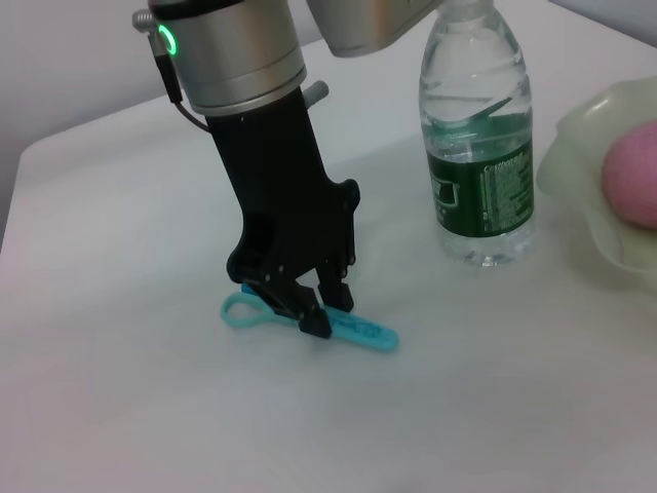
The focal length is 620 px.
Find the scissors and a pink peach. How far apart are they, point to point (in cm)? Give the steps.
Scissors: at (354, 330), depth ≈ 36.1 cm
Pink peach: at (636, 175), depth ≈ 35.4 cm
Gap across the image ≈ 18.2 cm
Depth gap = 36.1 - 35.4 = 0.7 cm
Straight-line distance = √(gap across the image² + depth gap²) = √(18.2² + 0.7²) = 18.2 cm
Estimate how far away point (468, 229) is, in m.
0.367
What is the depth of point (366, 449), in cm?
30.9
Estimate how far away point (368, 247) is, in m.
0.430
